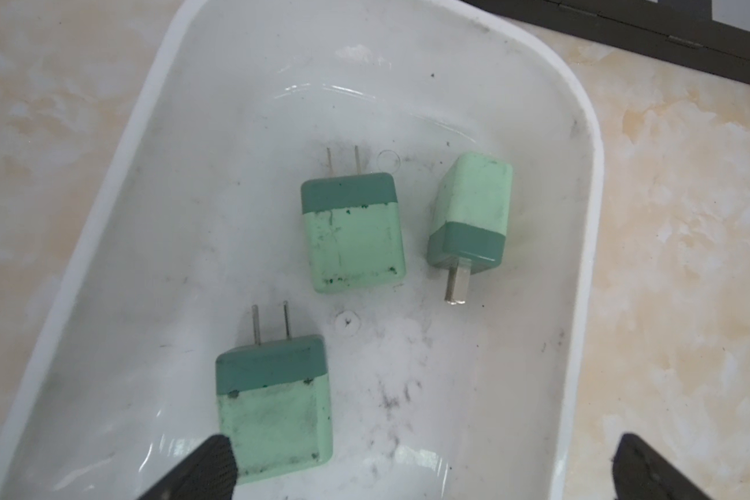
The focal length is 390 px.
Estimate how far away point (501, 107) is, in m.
0.187
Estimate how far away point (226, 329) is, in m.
0.172
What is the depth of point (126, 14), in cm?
18.7
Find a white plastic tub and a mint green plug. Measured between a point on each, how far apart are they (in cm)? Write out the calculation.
White plastic tub: at (313, 55), depth ≈ 18.3 cm
Mint green plug: at (475, 190), depth ≈ 16.4 cm
Offset across the image ≈ 9.6 cm
Depth offset = 18.3 − 16.4 = 1.9 cm
Straight-line distance = √(offset across the image² + depth offset²) = √(9.6² + 1.9²) = 9.8 cm
